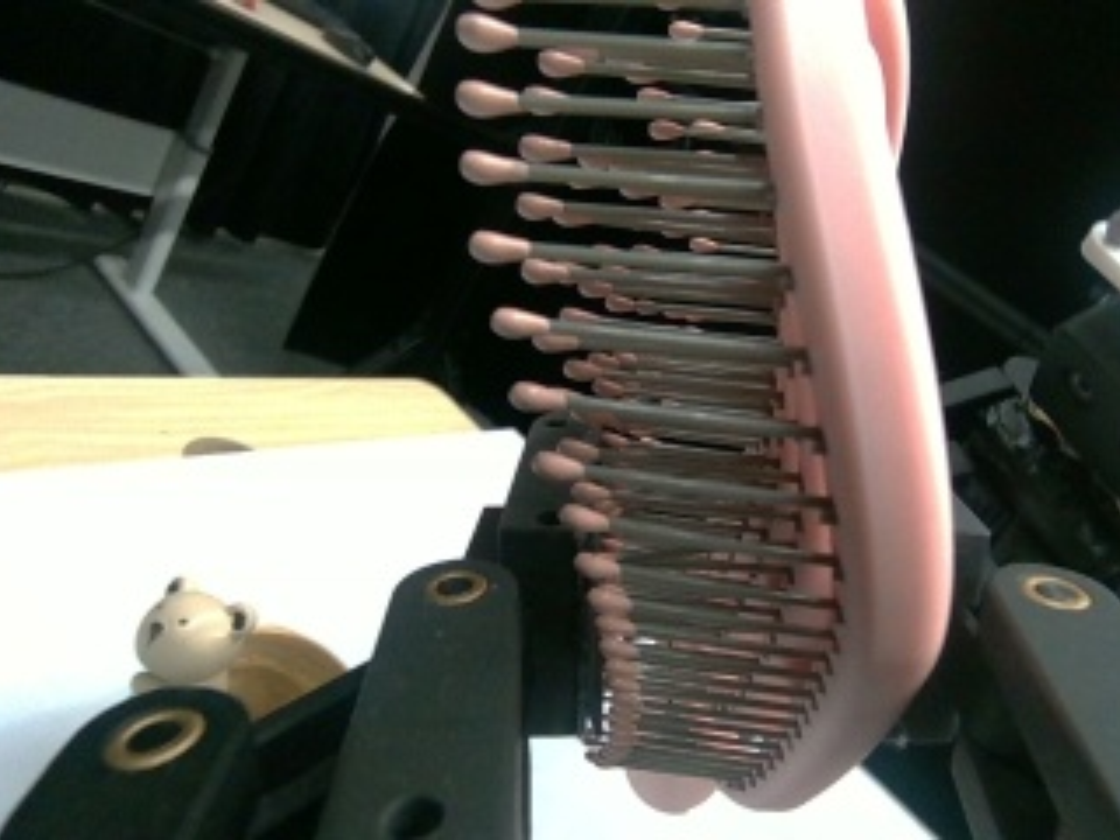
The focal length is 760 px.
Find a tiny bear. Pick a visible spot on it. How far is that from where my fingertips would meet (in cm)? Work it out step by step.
Where the fingertips would meet: at (705, 470), depth ≈ 11.4 cm
Tiny bear: at (190, 635), depth ≈ 20.9 cm
Forward = object depth − fingertip depth = 20.9 − 11.4 = 9.5 cm
Right of the fingertips ≈ -13.4 cm
Down from the fingertips ≈ 5.2 cm
Distance = √(forward² + right² + down²) = √(9.5² + (-13.4)² + 5.2²) = 17.2 cm
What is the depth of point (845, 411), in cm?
5.7
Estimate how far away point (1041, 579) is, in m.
0.074
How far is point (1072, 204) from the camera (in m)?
1.093
